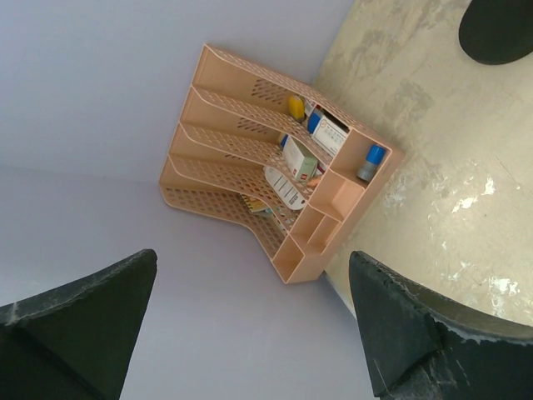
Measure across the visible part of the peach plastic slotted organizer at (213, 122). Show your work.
True span ≈ 42.0 cm
Edges: (183, 108), (356, 223)
Span in the image = √((356 − 183)² + (223 − 108)²) = 208 px
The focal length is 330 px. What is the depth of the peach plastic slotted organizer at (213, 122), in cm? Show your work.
Depth = focal length × true span ÷ span in the image = 330 × 42.0 ÷ 208 = 66.6 cm
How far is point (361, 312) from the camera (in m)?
0.128
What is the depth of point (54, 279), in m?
0.461
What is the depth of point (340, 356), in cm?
58.4
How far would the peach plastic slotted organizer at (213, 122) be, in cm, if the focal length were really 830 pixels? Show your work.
Depth = focal length × true span ÷ span in the image = 830 × 42.0 ÷ 208 = 167.6 cm
